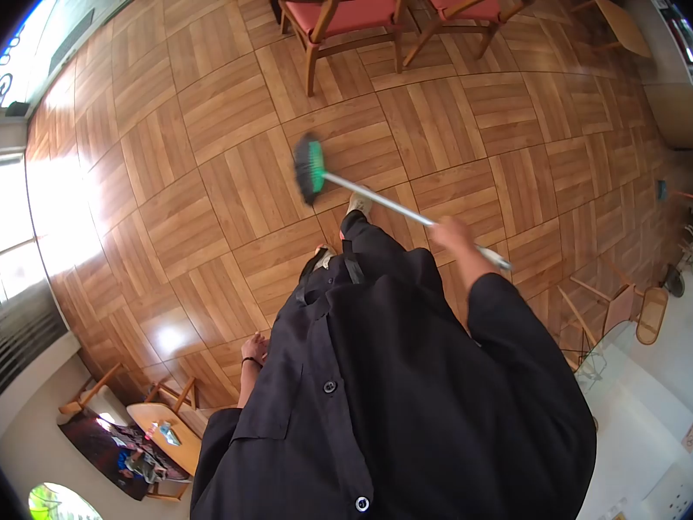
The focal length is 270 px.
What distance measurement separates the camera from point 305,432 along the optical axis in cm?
18.3

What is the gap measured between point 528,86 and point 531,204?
82.2cm

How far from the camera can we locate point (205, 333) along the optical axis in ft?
4.931

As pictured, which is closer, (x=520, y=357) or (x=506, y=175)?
(x=520, y=357)

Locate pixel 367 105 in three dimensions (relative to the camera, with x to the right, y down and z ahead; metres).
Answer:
(0.101, -0.788, 1.197)

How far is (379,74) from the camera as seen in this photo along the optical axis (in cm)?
113.6

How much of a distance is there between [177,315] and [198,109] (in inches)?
49.85

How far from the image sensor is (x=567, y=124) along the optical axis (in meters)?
1.247

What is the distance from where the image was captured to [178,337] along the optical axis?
4.999 ft

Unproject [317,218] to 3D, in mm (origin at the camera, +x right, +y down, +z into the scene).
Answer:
(-148, -212, 1361)

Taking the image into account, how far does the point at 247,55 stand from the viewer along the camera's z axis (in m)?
1.070

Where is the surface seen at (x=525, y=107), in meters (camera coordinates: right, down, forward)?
(1.133, -0.994, 1.225)

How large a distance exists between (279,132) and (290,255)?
2.120 feet

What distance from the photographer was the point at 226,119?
3.739ft

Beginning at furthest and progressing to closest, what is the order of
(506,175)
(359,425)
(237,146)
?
(506,175) → (237,146) → (359,425)

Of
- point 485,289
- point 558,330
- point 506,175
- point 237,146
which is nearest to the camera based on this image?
point 485,289

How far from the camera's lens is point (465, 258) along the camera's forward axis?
48.3 cm

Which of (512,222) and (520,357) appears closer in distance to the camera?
(520,357)

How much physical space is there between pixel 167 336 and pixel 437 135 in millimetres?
2121

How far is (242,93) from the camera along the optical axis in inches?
43.68

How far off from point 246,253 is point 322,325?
1226 mm

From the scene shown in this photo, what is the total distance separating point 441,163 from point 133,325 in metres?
2.370
